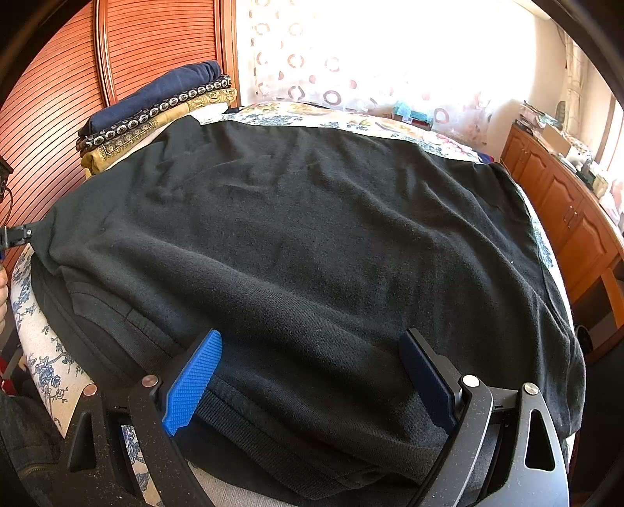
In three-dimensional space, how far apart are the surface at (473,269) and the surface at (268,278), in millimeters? 128 millimeters
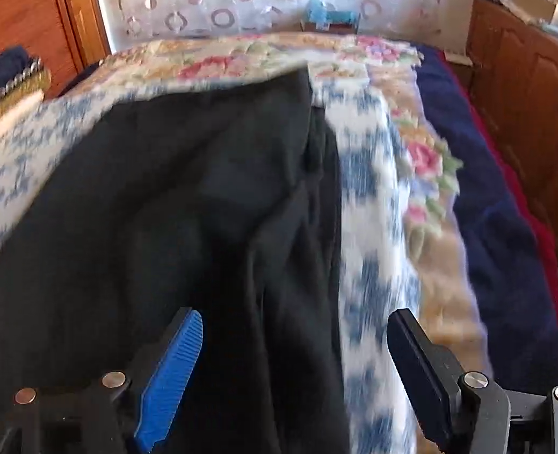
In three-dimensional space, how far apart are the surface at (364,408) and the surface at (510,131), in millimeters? 1494 millimeters
